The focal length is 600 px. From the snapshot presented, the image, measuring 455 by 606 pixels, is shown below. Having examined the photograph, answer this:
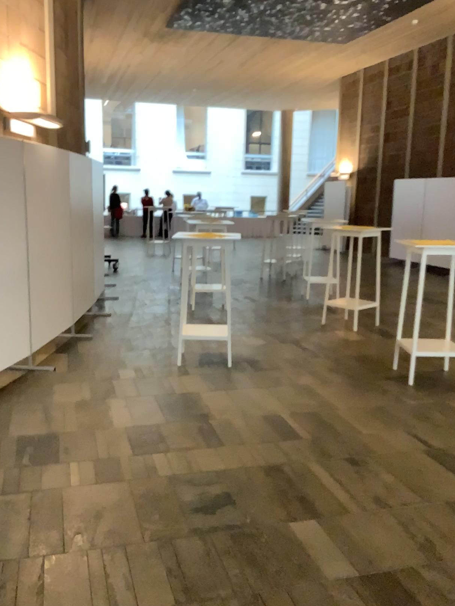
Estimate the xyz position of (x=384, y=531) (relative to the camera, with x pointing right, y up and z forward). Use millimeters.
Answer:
(736, -1073, 2826)

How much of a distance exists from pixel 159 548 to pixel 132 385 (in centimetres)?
225

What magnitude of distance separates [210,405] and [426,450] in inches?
60.2

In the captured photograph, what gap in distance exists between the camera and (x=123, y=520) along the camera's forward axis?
2.87 metres

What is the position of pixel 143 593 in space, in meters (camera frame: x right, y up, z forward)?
(-0.33, -1.14, 2.36)

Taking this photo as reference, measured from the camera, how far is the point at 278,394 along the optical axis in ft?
15.4

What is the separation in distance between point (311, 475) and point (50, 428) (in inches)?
68.2

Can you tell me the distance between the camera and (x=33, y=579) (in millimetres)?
2422

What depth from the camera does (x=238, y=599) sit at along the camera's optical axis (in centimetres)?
234

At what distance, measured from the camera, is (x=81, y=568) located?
2499 mm

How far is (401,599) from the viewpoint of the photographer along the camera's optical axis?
237 centimetres

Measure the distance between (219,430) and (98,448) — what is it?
0.80m

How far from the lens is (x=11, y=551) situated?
2.61m

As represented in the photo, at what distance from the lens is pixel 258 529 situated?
2825 millimetres

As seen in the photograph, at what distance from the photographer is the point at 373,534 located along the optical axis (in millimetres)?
2802

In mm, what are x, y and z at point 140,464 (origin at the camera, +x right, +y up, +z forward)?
(-501, -931, 3459)
